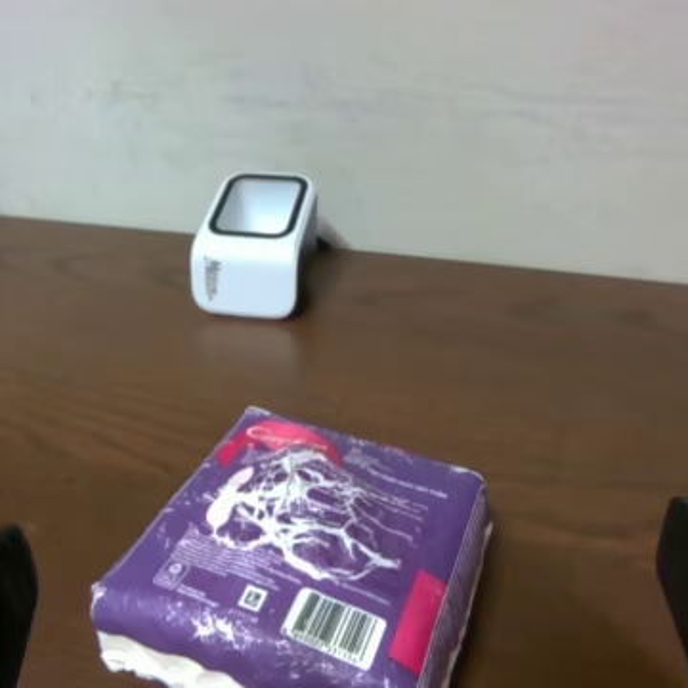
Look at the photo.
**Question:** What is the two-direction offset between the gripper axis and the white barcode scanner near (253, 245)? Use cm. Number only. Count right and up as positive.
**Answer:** -6.1, -5.7

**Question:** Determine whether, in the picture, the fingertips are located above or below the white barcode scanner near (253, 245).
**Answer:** below

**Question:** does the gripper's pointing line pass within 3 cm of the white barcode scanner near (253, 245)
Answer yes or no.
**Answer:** no

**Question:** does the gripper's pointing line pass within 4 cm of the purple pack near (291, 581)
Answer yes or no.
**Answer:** no

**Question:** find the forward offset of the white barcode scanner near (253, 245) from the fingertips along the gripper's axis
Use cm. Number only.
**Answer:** 38.2

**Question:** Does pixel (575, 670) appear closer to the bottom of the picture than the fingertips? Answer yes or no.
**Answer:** yes

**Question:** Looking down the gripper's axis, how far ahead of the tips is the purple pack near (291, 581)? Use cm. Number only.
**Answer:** 9.2

